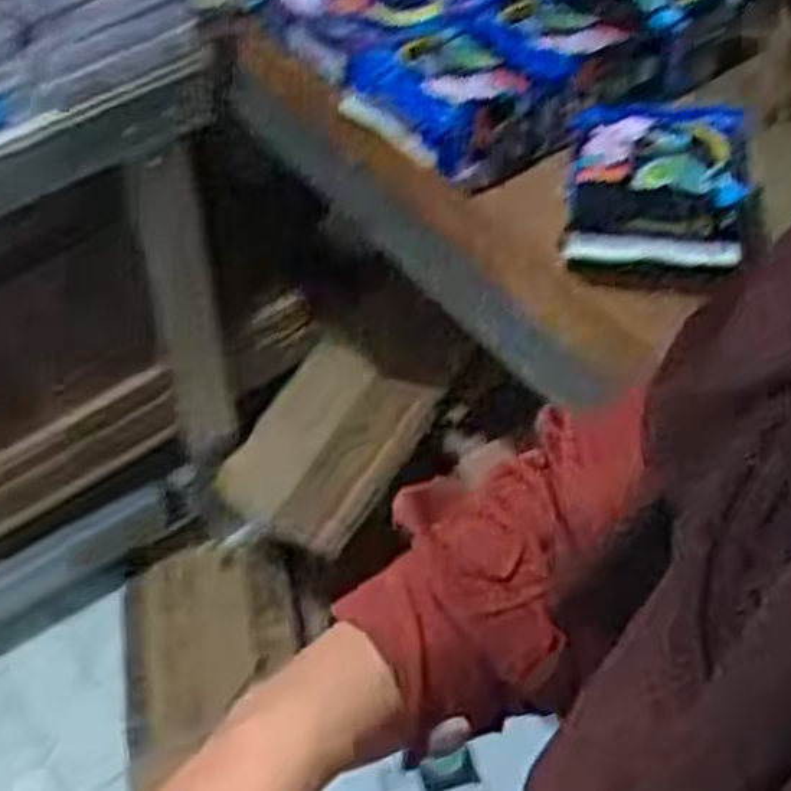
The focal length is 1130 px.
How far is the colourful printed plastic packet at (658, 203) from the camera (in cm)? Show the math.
Edges: (566, 193), (755, 193)
Physical span ~ 14.6 cm
Apparent span = 755 - 566 = 189 px
Distance from the camera = focal length * physical span / apparent span = 1130 * 14.6 / 189 = 87.3 cm
